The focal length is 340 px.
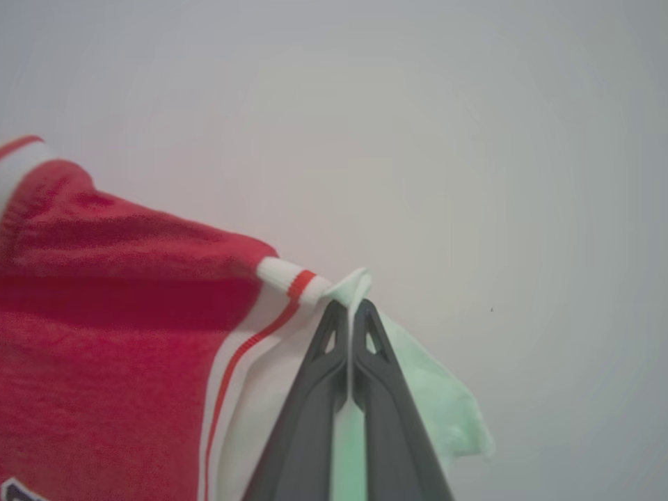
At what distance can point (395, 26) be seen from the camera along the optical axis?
0.189 metres

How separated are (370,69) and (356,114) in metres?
0.026

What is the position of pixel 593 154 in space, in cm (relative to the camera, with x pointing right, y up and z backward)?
(13.6, 5.1, -17.6)

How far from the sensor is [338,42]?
7.36 inches

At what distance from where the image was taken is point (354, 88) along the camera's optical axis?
184mm

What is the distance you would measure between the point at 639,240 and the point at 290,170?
0.598 feet

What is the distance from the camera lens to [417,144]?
0.179 metres

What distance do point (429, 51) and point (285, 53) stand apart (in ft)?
0.248

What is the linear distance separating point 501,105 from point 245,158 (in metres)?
0.136

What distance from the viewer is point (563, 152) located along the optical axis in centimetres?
17.7

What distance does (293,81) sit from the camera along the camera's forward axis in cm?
18.4

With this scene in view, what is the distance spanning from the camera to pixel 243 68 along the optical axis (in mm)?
186

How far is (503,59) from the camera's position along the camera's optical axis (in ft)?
0.606

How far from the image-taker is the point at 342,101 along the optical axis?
0.599 ft

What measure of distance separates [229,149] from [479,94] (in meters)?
0.132

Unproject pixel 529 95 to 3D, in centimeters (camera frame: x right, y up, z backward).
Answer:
(10.4, 8.2, -18.2)

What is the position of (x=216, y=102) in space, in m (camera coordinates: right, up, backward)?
(-0.060, 0.075, -0.183)

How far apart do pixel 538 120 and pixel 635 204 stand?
0.067 meters
